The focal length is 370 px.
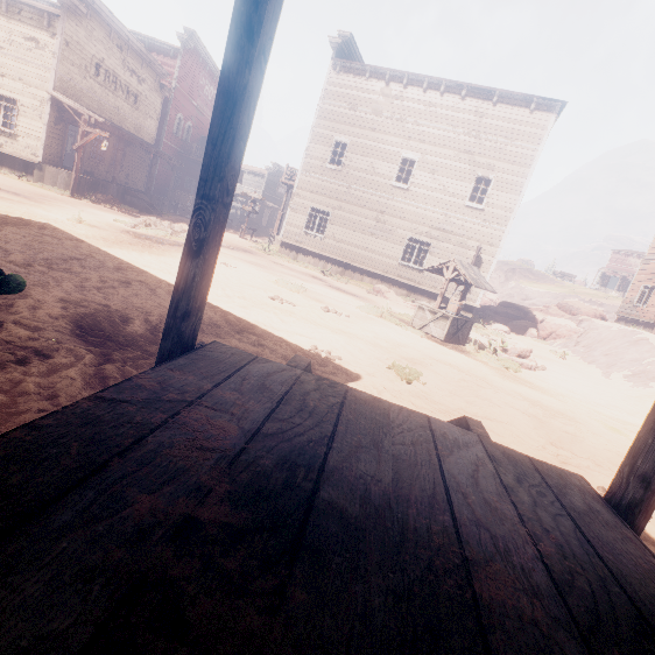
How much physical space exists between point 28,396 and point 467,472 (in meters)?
2.33

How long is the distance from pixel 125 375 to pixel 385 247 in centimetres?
1906

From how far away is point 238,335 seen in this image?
5292 millimetres

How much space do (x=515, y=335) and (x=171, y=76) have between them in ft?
96.4

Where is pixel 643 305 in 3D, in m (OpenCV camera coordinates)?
(21.52, -1.48, 25.13)

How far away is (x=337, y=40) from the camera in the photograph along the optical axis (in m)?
19.9

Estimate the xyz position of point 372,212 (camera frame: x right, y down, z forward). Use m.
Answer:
(2.51, -6.41, 20.67)

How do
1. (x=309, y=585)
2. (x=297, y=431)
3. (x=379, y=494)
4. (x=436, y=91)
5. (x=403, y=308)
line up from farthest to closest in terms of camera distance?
(x=436, y=91)
(x=403, y=308)
(x=297, y=431)
(x=379, y=494)
(x=309, y=585)

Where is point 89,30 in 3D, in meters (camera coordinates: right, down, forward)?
(-11.37, -14.16, 17.68)

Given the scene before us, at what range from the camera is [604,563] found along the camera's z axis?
1190 mm

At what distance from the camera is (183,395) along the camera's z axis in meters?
1.37

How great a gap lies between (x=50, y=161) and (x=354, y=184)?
15123mm

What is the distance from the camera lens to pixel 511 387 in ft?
24.9

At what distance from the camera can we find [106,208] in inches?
673

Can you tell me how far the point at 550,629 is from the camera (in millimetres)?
860

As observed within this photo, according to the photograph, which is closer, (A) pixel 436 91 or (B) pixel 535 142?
(B) pixel 535 142

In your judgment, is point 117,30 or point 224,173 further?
point 117,30

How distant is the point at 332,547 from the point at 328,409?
733 mm

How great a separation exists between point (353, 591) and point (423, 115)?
73.5 ft

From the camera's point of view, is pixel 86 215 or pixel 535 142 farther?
pixel 535 142

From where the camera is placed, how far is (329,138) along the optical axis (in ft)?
68.9

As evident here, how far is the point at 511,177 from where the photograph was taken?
18310 millimetres

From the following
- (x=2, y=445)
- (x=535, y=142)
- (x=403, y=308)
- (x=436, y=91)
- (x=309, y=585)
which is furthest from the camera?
(x=436, y=91)
